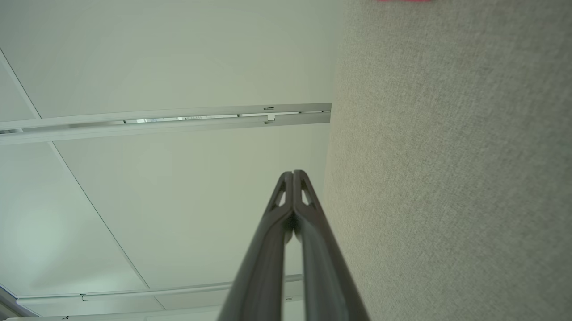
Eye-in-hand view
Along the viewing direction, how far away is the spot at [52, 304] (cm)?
~114.1cm
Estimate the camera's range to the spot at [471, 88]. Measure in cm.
~12.9cm
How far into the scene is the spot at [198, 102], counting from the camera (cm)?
~70.5cm
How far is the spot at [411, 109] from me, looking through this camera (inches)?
~7.2in
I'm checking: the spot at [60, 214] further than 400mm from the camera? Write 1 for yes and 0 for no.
1
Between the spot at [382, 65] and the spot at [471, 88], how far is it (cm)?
~11.0cm
